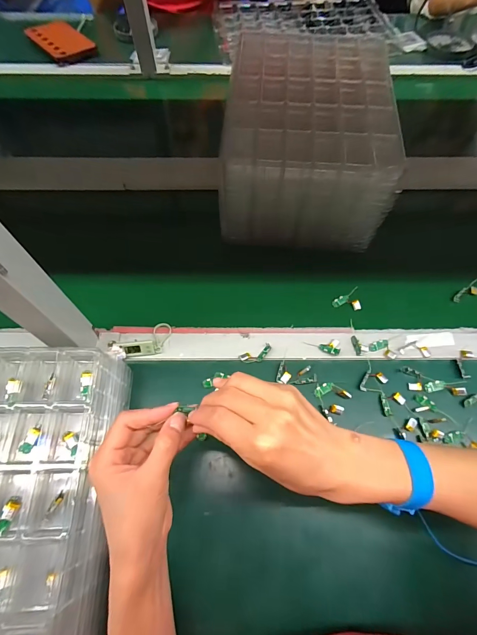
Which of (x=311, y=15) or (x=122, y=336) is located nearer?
(x=122, y=336)

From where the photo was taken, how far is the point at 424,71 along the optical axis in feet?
2.589

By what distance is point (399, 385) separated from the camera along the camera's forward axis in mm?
423

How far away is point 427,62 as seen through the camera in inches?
31.53

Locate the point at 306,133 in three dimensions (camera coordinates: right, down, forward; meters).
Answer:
(0.092, -0.250, 0.433)

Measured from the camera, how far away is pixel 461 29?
3.158 feet

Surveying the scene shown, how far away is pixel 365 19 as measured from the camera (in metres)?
0.855

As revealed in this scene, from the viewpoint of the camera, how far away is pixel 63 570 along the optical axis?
0.266 metres

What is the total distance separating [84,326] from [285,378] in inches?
10.77

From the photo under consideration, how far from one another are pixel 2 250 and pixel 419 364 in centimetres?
50.8

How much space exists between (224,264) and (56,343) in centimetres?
71.7

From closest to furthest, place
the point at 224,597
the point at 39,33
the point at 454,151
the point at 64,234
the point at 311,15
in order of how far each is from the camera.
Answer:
1. the point at 224,597
2. the point at 64,234
3. the point at 39,33
4. the point at 311,15
5. the point at 454,151

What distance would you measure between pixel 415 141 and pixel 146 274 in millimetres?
951

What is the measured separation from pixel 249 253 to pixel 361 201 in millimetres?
601

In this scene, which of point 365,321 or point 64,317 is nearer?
point 64,317

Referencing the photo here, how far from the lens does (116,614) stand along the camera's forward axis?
0.245 meters

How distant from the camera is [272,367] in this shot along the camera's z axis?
43.0cm

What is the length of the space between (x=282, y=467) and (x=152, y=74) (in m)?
0.912

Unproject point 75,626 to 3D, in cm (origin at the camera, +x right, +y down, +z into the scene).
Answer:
(-13.9, 26.3, 27.1)

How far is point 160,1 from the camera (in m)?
0.874

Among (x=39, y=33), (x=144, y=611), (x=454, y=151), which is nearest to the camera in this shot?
(x=144, y=611)

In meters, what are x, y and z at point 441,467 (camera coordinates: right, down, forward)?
(0.173, 0.128, 0.272)

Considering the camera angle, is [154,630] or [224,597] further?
[224,597]
